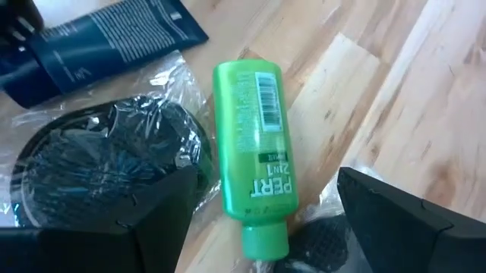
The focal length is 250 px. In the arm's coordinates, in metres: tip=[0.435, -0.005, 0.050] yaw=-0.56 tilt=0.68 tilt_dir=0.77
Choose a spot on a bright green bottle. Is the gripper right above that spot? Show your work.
Bright green bottle: at (254, 155)
Where the gripper would land: (265, 182)
Error right in the image ≈ -0.005 m
Error up in the image ≈ 0.012 m
Image right, in the arm's axes = (cos(yaw), sin(yaw)) = (cos(-0.56), sin(-0.56)) = (0.847, -0.531)
Image up, in the arm's axes = (-sin(yaw), cos(yaw)) = (0.531, 0.847)
Move = error right · image right + error up · image up = -0.005 · (0.847, -0.531) + 0.012 · (0.531, 0.847) = (0.002, 0.013) m
Target = tip + move = (0.435, -0.005) + (0.002, 0.013) = (0.437, 0.008) m
Length of the move = √(0.002² + 0.013²) = 0.013 m
Lined up (within 0.02 m)? 0.013 < 0.02, so yes
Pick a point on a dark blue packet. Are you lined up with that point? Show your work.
Dark blue packet: at (99, 42)
Where the gripper would land: (265, 182)
Error right in the image ≈ -0.082 m
Error up in the image ≈ 0.068 m
Image right, in the arm's axes = (cos(yaw), sin(yaw)) = (cos(-0.56), sin(-0.56)) = (0.847, -0.531)
Image up, in the arm's axes = (-sin(yaw), cos(yaw)) = (0.531, 0.847)
Move = error right · image right + error up · image up = -0.082 · (0.847, -0.531) + 0.068 · (0.531, 0.847) = (-0.033, 0.101) m
Target = tip + move = (0.435, -0.005) + (-0.033, 0.101) = (0.402, 0.096) m
Length of the move = √((-0.033)² + 0.101²) = 0.106 m
Lined up (within 0.02 m)? 0.106 ≥ 0.02, so no
